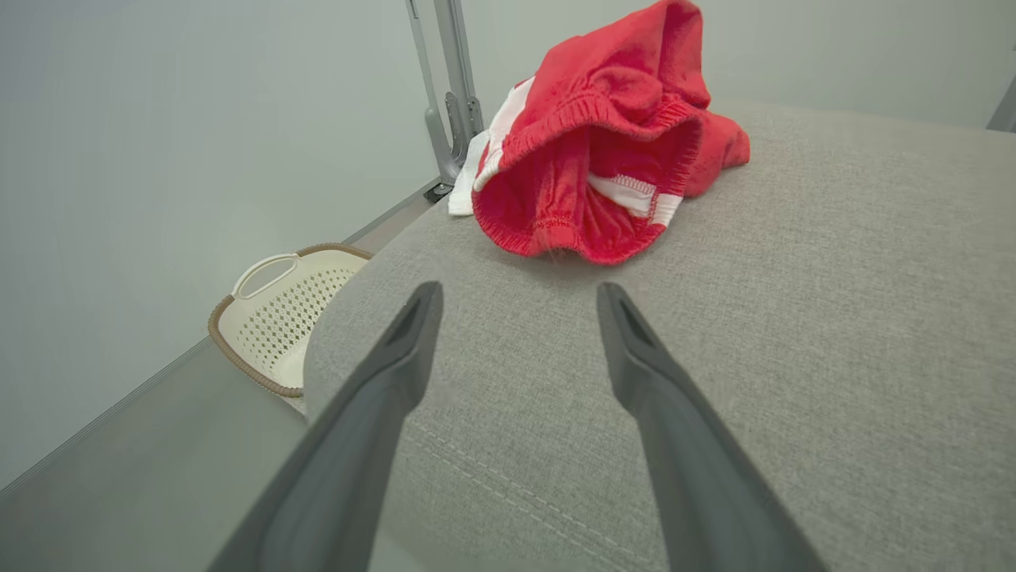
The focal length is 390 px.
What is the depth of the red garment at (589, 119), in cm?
23.6
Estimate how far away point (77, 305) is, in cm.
47.5
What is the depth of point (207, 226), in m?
0.581
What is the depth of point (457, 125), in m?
0.964
